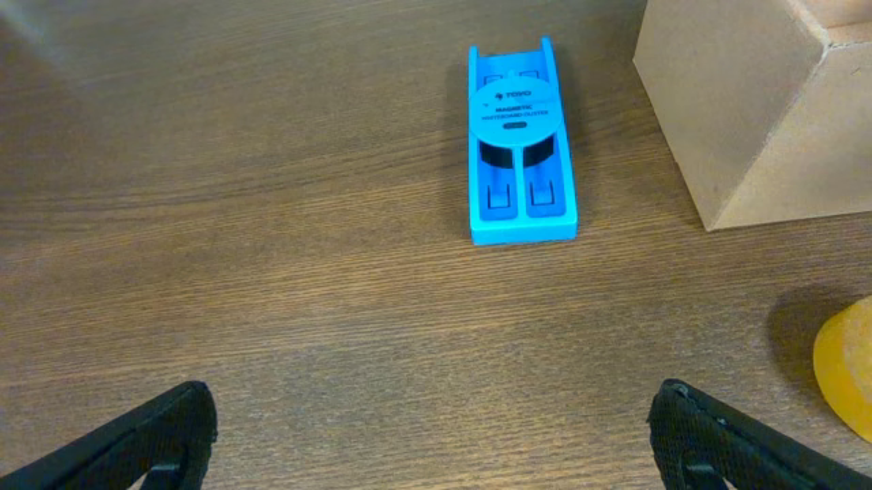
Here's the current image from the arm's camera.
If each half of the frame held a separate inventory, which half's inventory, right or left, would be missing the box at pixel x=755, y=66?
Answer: left
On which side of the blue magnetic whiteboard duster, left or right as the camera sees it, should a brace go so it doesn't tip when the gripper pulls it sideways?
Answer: left
